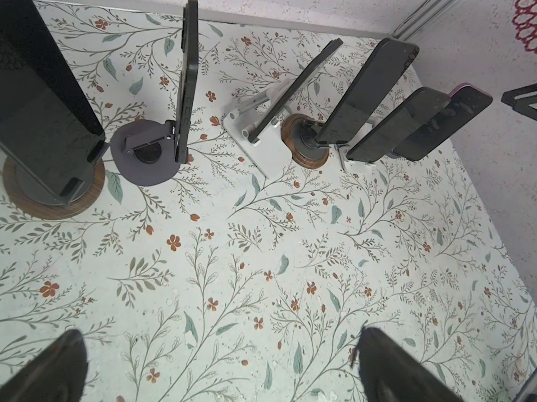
What sideways direction in this view does the white stand seen at (270, 154) need to be moved for it to be in line with the gripper?
=> left
If the gripper travels 20 centimetres the way it's pointing, do its fingertips pass the point level with the white stand seen at (270, 154)?
=> No.
